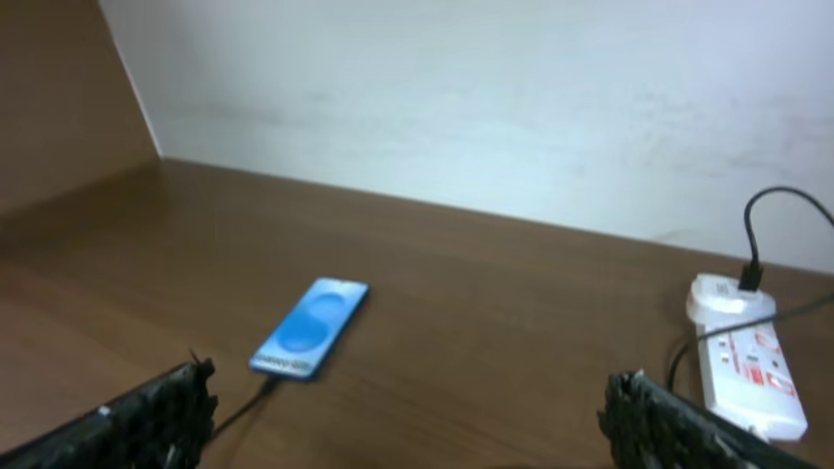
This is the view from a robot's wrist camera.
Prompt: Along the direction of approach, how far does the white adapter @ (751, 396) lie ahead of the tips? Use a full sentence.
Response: The fingertips would draw level with the white adapter @ (751, 396) after a forward move of 19.3 cm.

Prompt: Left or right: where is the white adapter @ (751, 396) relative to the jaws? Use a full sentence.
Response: To center on the white adapter @ (751, 396), the arm must translate right.

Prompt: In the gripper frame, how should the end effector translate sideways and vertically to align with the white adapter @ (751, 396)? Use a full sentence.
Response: The in-plane displacement from the gripper axis to the white adapter @ (751, 396) amounts to 28.2 cm right and 19.9 cm down.

